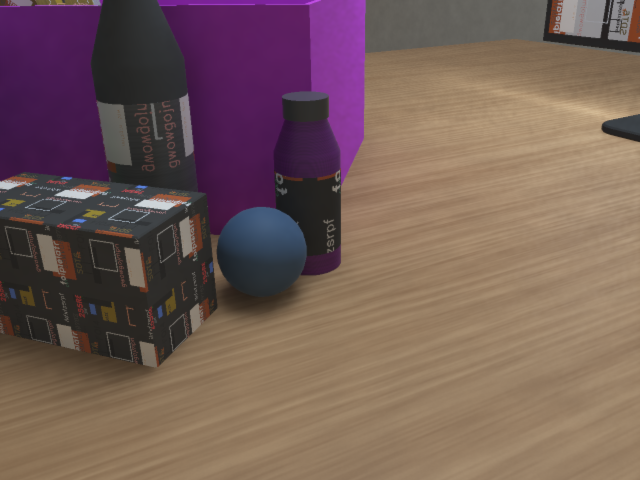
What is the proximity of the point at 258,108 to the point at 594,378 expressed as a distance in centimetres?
27.7

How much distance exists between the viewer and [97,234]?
0.312 metres

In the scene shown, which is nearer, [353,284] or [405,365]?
[405,365]

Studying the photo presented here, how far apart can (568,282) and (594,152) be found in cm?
32.2

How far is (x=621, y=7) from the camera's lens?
30.71 inches

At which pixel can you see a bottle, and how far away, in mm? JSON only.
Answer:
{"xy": [310, 178], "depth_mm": 401}

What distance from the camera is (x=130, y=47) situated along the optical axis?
0.389 meters

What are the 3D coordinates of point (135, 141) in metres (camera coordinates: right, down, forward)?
(-0.120, -0.064, 0.409)

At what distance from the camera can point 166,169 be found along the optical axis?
0.421 meters

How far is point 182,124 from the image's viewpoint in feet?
1.386

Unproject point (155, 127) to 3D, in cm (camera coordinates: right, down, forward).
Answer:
(-10.7, -7.3, 40.8)

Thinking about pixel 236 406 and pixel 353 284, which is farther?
pixel 353 284

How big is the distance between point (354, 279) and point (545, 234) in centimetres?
16.6

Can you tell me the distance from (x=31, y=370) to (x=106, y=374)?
0.042 m

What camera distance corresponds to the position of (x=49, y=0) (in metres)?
0.538

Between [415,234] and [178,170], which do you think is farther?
[415,234]

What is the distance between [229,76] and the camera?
442 mm

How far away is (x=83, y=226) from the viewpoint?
0.317 m

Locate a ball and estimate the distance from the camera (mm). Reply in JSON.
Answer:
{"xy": [261, 251], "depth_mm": 371}
